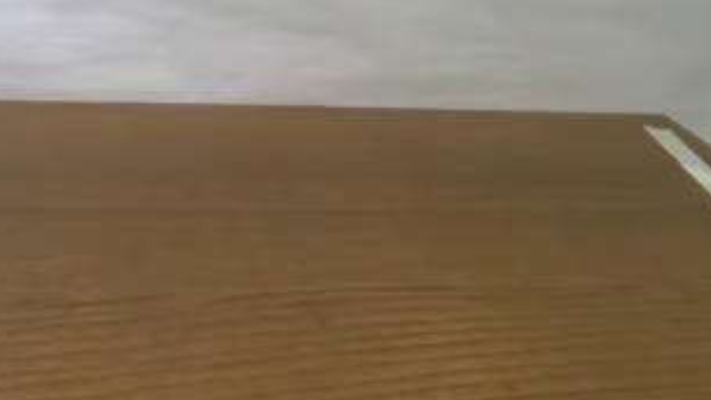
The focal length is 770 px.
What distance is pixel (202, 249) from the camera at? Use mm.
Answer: 451
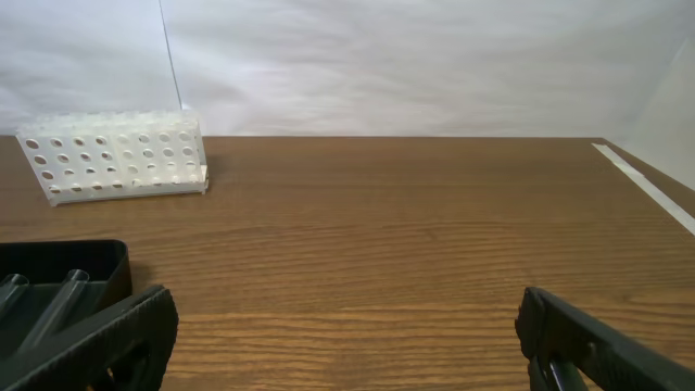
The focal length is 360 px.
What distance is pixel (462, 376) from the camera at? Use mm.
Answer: 266
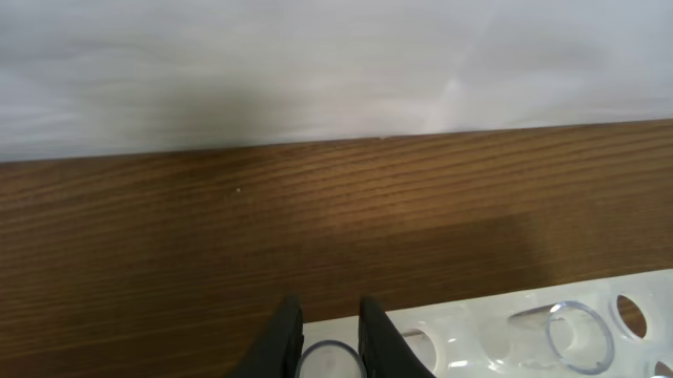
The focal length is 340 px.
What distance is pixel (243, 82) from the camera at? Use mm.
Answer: 208
